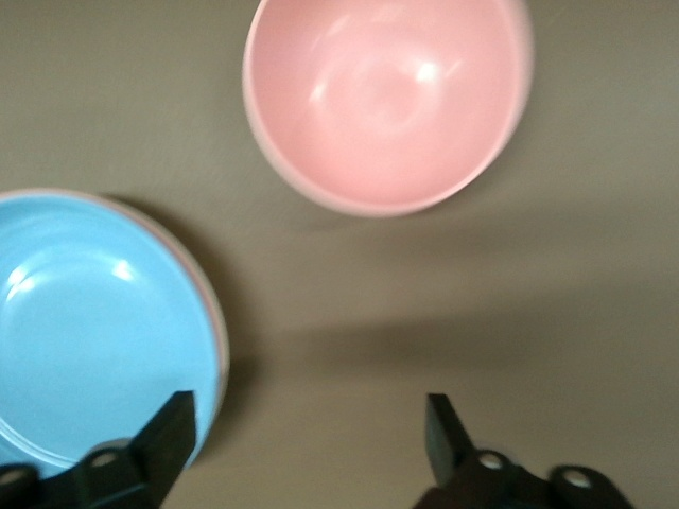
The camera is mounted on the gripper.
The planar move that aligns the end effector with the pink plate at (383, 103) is 0.036 m right and 0.140 m up.
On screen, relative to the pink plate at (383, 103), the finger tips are lower.
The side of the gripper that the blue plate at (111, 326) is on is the left.
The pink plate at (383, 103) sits 0.242 m from the camera.
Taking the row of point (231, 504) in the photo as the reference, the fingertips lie above it.
